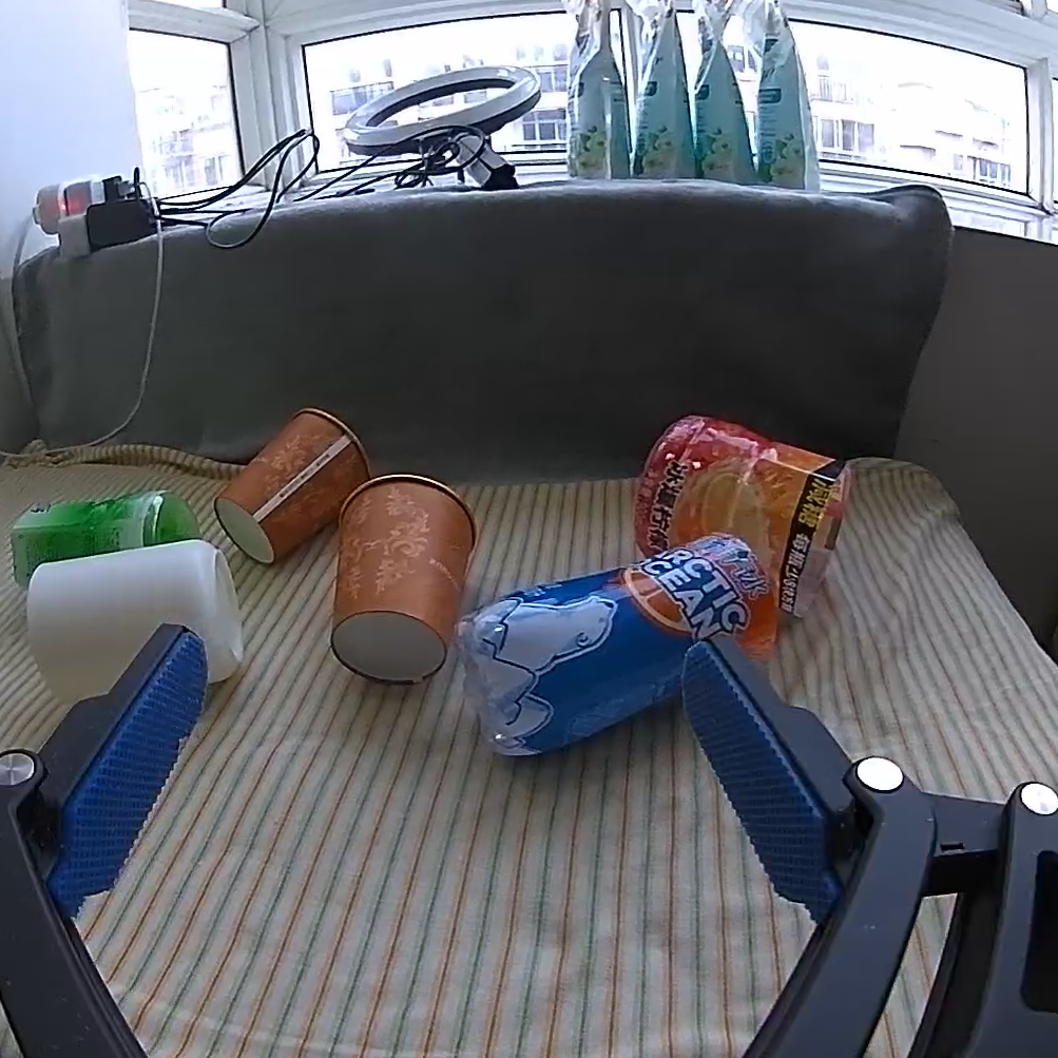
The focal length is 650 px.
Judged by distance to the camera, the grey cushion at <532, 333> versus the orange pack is farther.
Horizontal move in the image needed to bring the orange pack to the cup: left.
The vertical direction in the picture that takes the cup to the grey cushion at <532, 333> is up.
